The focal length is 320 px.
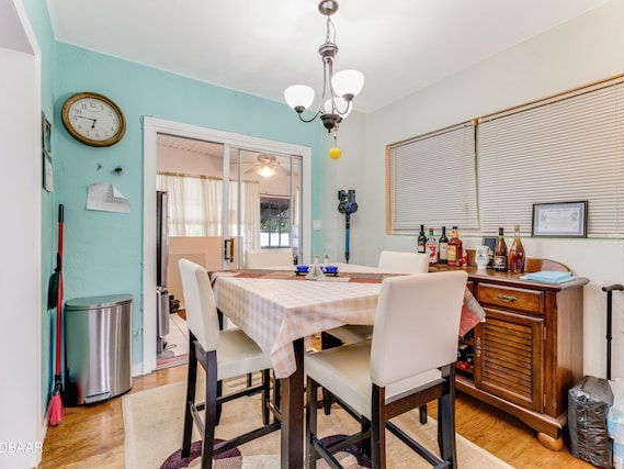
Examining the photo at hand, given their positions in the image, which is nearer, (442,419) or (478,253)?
(442,419)

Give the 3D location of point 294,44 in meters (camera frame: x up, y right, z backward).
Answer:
(1.45, -0.14, -2.44)

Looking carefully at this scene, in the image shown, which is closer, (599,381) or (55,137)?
(599,381)

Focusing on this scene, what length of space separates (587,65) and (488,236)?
128 centimetres

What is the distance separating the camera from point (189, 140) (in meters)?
3.05

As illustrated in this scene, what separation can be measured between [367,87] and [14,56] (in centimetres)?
266

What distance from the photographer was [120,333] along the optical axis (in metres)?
2.27

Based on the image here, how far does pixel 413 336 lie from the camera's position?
4.03 feet

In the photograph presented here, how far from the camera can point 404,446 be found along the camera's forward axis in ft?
5.83

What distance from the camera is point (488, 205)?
2.69 metres

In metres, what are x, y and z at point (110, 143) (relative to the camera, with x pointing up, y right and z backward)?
(0.72, -1.59, -2.48)

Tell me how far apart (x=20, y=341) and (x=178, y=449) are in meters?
0.98

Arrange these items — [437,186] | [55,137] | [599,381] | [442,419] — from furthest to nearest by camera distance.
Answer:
[437,186] > [55,137] > [599,381] > [442,419]

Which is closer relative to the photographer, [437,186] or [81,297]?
[81,297]

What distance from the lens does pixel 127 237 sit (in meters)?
2.61

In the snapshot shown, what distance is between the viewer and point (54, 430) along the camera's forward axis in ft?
6.15

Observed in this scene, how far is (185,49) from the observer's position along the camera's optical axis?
2.51 metres

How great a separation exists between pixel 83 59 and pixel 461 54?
298 centimetres

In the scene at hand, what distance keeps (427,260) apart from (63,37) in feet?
10.2

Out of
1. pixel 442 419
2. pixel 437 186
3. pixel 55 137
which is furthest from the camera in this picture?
pixel 437 186

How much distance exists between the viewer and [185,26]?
2242mm

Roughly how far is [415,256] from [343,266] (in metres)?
0.53

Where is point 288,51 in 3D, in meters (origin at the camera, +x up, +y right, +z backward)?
(1.45, -0.19, -2.53)
